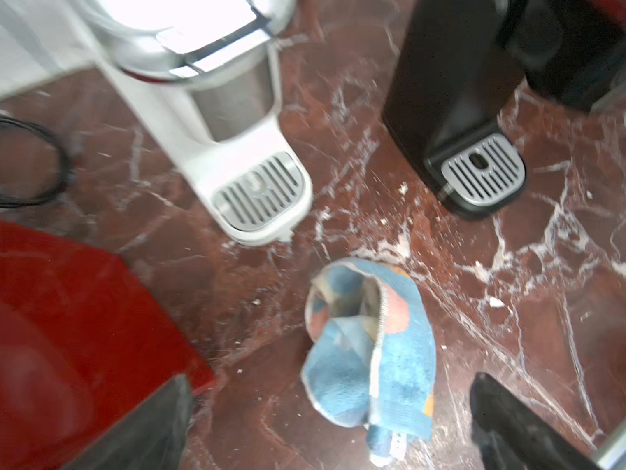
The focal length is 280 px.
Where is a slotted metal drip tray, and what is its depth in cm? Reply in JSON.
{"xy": [261, 194], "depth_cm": 31.6}
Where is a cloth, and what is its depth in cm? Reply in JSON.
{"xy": [382, 340], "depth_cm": 20.1}
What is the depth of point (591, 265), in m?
0.33
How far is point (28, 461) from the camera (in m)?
0.11
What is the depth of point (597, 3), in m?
0.18
